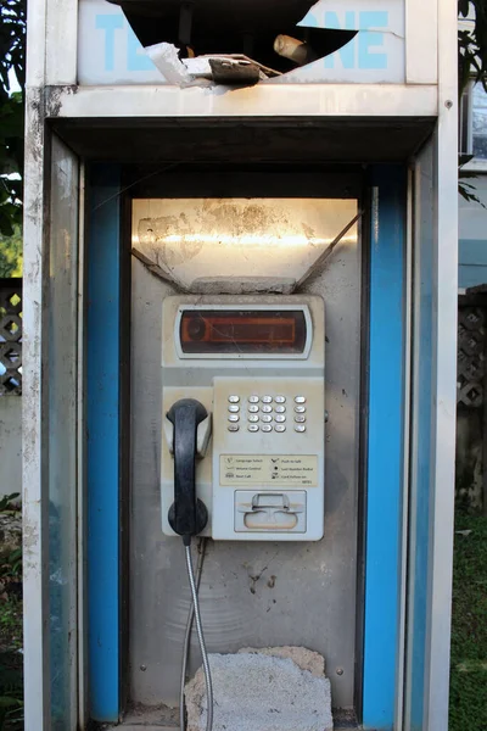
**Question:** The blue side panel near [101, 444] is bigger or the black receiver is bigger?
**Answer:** blue side panel

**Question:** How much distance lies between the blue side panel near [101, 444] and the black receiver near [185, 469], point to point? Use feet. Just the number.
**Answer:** 0.6

